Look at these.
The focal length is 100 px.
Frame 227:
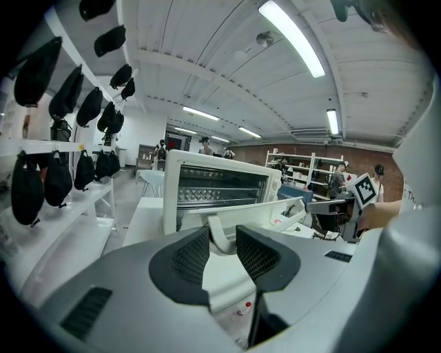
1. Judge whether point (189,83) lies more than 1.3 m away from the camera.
yes
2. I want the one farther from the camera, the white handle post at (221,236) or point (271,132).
point (271,132)
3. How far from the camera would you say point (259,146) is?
5.12 m
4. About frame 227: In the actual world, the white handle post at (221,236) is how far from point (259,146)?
5.62 m
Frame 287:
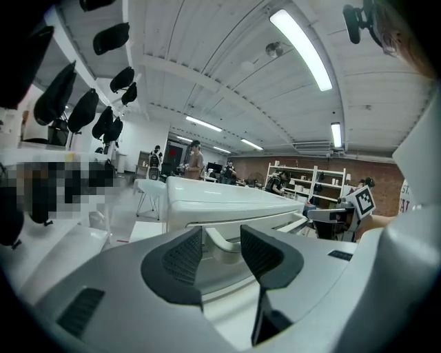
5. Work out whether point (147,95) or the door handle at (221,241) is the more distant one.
point (147,95)
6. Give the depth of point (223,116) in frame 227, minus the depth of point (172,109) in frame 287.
0.79 m
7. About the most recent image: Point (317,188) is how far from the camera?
2.79 m
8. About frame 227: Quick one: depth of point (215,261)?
0.24 m
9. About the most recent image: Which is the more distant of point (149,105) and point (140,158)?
point (140,158)
